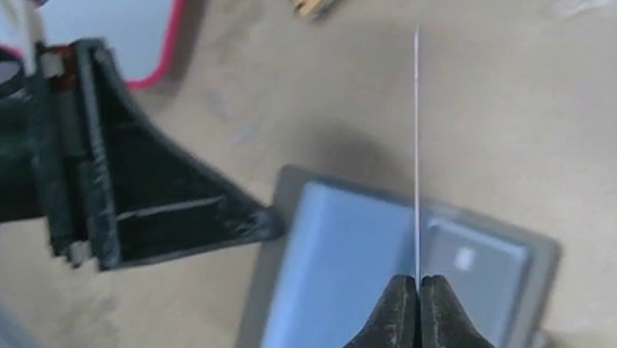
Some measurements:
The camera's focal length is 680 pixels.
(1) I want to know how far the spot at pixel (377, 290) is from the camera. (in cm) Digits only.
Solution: 35.1
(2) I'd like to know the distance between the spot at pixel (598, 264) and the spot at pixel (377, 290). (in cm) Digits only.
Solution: 11.6
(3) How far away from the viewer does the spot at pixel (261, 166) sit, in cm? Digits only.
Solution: 45.8
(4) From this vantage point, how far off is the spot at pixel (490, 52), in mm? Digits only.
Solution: 343
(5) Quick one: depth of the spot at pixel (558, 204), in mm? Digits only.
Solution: 304
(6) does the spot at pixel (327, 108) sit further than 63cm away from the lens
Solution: No
